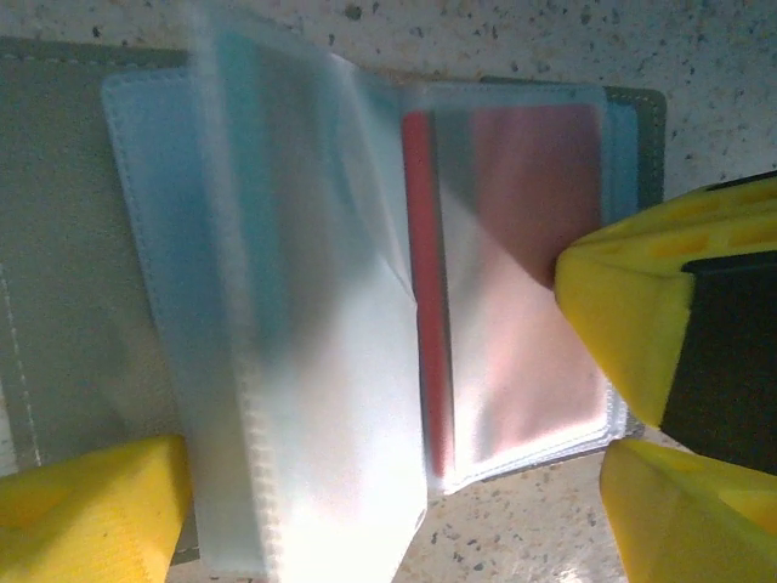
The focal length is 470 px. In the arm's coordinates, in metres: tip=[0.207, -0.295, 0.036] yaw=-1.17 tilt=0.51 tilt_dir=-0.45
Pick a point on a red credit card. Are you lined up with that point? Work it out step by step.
Red credit card: pixel (522, 279)
Spot straight below the gripper: (392, 461)
Gap right in the image ≈ 0.038 m
Gap up in the image ≈ 0.034 m
Image right, in the arm's axes = (cos(yaw), sin(yaw)) = (cos(-1.17), sin(-1.17)) = (0.390, -0.921)
Image up, in the arm's axes = (-sin(yaw), cos(yaw)) = (0.921, 0.390)
Move = gap right · image right + gap up · image up = 0.038 · (0.390, -0.921) + 0.034 · (0.921, 0.390) = (0.046, -0.022) m
Goal = tip + move = (0.207, -0.295) + (0.046, -0.022) = (0.253, -0.317) m
Length of the move = √(0.046² + (-0.022)²) = 0.051 m
Lined up (within 0.02 m)? 0.051 ≥ 0.02, so no
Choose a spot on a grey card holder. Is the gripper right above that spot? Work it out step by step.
Grey card holder: pixel (61, 243)
Spot straight below the gripper: (392, 461)
Gap right in the image ≈ -0.058 m
Gap up in the image ≈ 0.043 m
Image right, in the arm's axes = (cos(yaw), sin(yaw)) = (cos(-1.17), sin(-1.17)) = (0.390, -0.921)
Image up, in the arm's axes = (-sin(yaw), cos(yaw)) = (0.921, 0.390)
Move = gap right · image right + gap up · image up = -0.058 · (0.390, -0.921) + 0.043 · (0.921, 0.390) = (0.017, 0.070) m
Goal = tip + move = (0.207, -0.295) + (0.017, 0.070) = (0.224, -0.225) m
Length of the move = √(0.017² + 0.070²) = 0.072 m
Lined up (within 0.02 m)? 0.072 ≥ 0.02, so no
